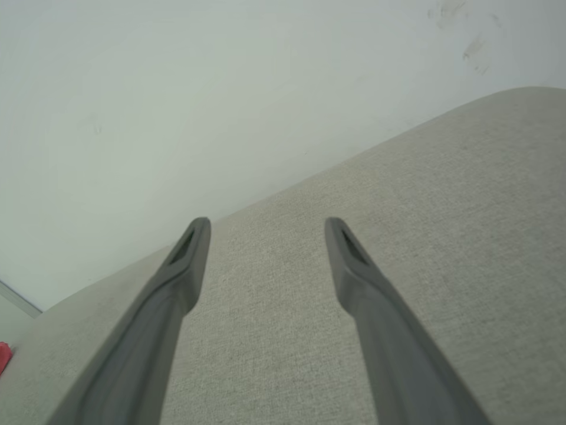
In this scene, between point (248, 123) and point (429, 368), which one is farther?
point (248, 123)

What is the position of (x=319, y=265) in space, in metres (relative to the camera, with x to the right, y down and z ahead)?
(0.036, 0.052, 0.292)

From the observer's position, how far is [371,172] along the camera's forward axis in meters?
0.395

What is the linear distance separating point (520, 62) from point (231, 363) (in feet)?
2.413

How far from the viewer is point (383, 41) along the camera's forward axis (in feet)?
1.775

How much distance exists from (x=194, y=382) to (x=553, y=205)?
1.097 feet

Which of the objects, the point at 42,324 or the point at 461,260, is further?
the point at 42,324

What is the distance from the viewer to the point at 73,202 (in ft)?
2.284

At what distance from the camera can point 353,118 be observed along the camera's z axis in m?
0.611

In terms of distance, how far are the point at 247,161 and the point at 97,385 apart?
2.032 ft

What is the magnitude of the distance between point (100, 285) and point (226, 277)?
13.99 inches

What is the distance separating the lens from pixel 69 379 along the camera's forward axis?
33.5cm

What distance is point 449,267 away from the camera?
232 millimetres

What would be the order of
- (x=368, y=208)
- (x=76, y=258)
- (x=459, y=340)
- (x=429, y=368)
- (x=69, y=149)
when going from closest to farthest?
(x=429, y=368), (x=459, y=340), (x=368, y=208), (x=69, y=149), (x=76, y=258)

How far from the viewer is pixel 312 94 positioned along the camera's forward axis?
0.584 meters

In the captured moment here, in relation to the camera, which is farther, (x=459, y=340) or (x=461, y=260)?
(x=461, y=260)

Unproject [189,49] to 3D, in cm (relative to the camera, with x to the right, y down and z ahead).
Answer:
(-18.0, -31.6, 53.6)

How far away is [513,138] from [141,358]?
1.314 ft

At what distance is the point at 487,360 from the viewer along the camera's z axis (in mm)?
176

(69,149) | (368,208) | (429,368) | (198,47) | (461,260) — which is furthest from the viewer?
(69,149)

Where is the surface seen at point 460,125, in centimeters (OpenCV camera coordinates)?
(23.9, -11.8, 39.6)

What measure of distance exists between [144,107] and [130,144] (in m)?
0.093

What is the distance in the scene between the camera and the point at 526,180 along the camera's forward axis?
0.870ft
